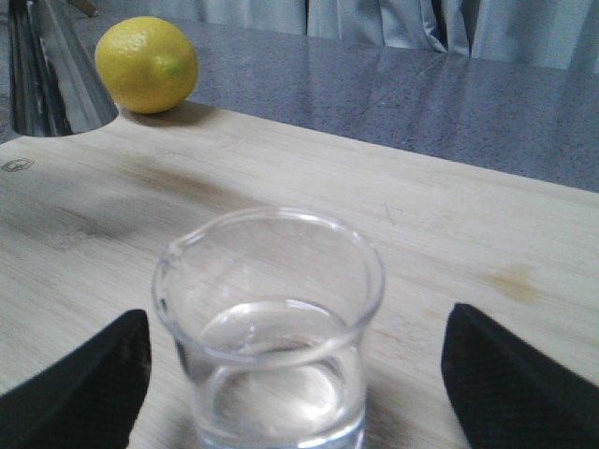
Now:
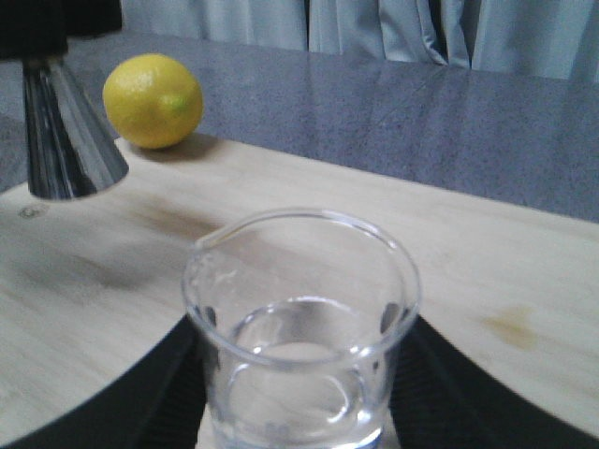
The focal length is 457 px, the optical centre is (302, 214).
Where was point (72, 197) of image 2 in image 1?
[56, 135]
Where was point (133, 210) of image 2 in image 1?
[122, 167]
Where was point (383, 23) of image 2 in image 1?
[383, 10]
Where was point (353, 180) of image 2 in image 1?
[351, 148]
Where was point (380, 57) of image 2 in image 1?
[379, 43]
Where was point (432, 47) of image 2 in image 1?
[432, 35]
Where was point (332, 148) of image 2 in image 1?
[330, 123]
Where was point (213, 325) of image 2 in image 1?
moved
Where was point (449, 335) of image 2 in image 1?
[449, 289]
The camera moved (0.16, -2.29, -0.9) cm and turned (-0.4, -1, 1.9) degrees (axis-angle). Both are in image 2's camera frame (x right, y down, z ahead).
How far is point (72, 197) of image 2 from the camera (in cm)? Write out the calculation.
Same point in image 1: (56, 135)
Lens distortion: small
Corrected for the turn = (56, 135) rotated by (0.4, 1, -1.9) degrees = (63, 140)
Shift in y = 140 - 197 = -57 px
Pixels from centre = 140 - 214 = -74 px
Depth = (focal length * move down - pixels from centre * move ahead) / shift = (457 * (-2.29) - (-74) * (-0.9)) / (-57) = (-1046.53 - 66.6) / (-57) = -1113.13 / (-57) = 19.5 cm
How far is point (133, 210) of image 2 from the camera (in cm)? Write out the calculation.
Same point in image 1: (122, 167)
Lens distortion: small
Corrected for the turn = (122, 167) rotated by (0.4, 1, -1.9) degrees = (130, 170)
Shift in y = 170 - 210 = -40 px
Pixels from centre = 170 - 214 = -44 px
Depth = (focal length * move down - pixels from centre * move ahead) / shift = (457 * (-2.29) - (-44) * (-0.9)) / (-40) = (-1046.53 - 39.6) / (-40) = -1086.13 / (-40) = 27.2 cm
